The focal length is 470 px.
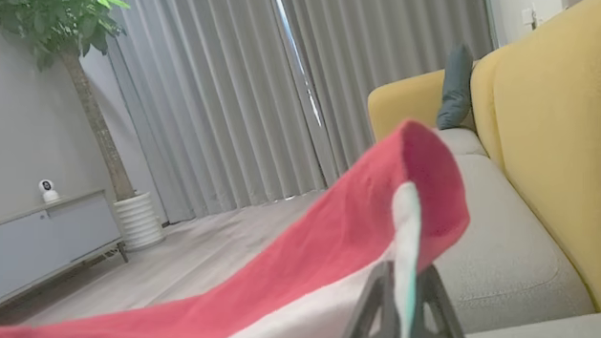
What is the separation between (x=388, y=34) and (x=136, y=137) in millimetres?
2244

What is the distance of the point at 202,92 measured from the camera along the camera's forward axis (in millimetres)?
4187

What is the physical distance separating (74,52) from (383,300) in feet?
12.813

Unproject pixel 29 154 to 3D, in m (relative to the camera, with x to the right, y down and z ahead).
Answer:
(-1.635, -0.069, 3.288)

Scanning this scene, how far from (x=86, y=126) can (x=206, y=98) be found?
902 mm

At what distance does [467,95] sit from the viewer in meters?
2.301

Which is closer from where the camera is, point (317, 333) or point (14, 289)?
point (317, 333)

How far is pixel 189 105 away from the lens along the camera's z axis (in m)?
4.238

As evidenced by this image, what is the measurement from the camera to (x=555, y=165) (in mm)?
667

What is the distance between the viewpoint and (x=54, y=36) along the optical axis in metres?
3.451

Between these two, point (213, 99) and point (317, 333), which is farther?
point (213, 99)

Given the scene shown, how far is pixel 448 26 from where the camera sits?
3.582 m

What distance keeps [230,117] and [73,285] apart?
1768mm

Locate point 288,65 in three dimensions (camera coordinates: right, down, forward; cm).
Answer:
(-7.7, -80.5, 396.4)

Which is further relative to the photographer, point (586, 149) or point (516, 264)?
point (516, 264)

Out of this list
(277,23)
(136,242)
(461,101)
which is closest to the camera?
(461,101)

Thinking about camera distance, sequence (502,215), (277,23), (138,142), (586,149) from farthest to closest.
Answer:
(138,142), (277,23), (502,215), (586,149)

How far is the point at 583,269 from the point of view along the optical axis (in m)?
0.579

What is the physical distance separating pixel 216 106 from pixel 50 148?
1.241 metres

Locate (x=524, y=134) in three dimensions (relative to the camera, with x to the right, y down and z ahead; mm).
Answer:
(468, -79, 944)

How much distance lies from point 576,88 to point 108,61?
13.851ft

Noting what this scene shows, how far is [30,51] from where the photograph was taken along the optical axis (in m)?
3.508

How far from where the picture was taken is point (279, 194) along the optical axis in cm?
416.5
